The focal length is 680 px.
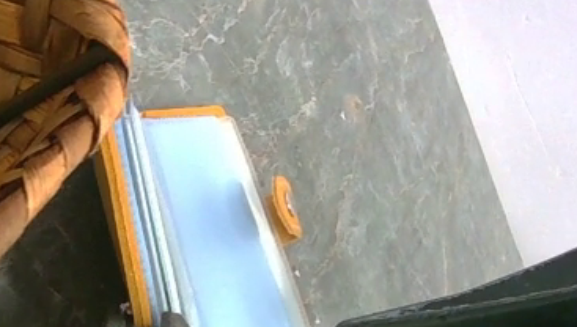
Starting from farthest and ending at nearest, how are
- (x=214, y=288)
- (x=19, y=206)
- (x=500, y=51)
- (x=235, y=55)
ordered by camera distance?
(x=500, y=51) > (x=235, y=55) > (x=214, y=288) > (x=19, y=206)

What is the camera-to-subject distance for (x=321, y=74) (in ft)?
1.265

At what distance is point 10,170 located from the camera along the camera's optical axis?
0.095 metres

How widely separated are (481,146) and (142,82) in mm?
464

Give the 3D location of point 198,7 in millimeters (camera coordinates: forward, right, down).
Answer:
(294, -39, -65)

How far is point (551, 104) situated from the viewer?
0.661m

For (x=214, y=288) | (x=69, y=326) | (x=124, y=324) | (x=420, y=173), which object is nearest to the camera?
(x=124, y=324)

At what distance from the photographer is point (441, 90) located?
0.585 m

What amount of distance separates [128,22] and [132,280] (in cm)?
14.1

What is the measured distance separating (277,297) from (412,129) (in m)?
0.260

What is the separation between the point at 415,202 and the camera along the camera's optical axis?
1.504ft

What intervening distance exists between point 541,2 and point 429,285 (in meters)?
0.319

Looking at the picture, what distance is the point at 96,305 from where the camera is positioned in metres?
0.191

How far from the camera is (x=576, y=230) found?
0.677 m

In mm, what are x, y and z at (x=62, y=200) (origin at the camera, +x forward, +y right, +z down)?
(192, -66, 10)

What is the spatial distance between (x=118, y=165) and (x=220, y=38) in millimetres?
177

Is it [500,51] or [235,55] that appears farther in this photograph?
[500,51]

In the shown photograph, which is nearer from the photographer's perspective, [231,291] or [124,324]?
[124,324]

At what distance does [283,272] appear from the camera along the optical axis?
0.273 m

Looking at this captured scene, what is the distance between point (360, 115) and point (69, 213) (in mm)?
251

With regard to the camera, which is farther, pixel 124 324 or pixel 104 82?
pixel 124 324

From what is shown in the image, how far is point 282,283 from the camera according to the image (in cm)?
27.0

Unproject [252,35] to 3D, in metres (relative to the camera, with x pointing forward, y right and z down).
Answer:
(0.329, -0.019, -0.059)
